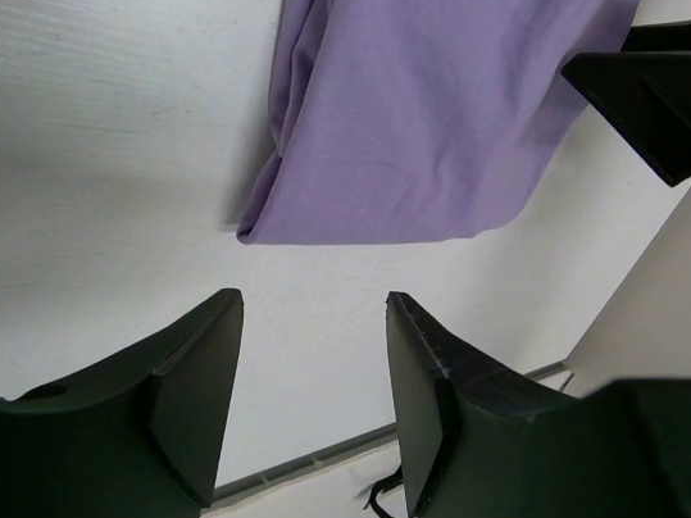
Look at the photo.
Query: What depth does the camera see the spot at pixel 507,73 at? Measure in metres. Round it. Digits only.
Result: 0.27
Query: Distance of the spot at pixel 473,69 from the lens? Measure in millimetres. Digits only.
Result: 257
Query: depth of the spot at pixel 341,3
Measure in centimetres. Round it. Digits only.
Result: 20
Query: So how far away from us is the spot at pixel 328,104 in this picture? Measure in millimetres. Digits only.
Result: 220
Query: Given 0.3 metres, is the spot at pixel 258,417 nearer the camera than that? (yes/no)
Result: No.
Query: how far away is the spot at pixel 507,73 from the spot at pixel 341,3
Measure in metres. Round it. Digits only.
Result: 0.11
